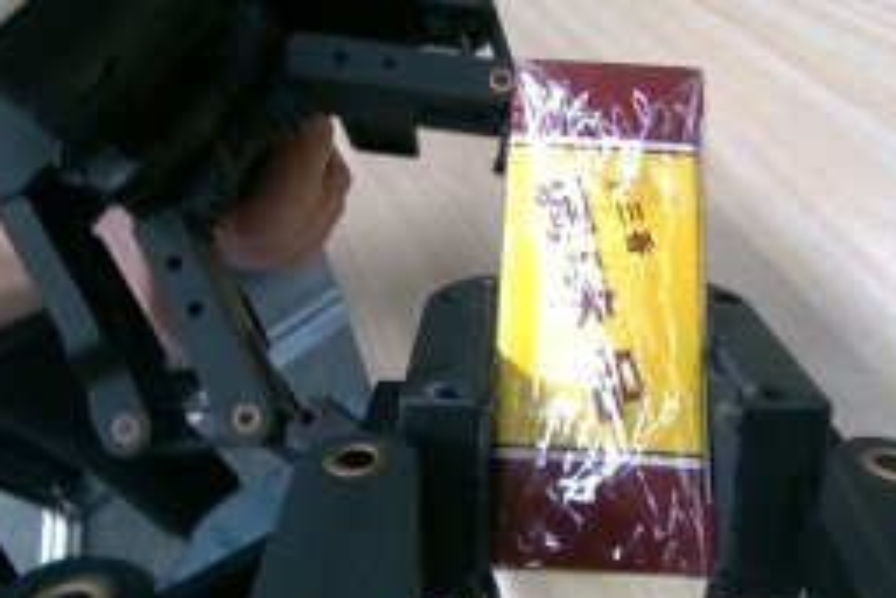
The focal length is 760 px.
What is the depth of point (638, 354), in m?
0.090
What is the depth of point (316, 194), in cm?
20.9
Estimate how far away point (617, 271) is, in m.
0.093
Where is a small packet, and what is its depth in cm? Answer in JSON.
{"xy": [600, 421], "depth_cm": 8.8}
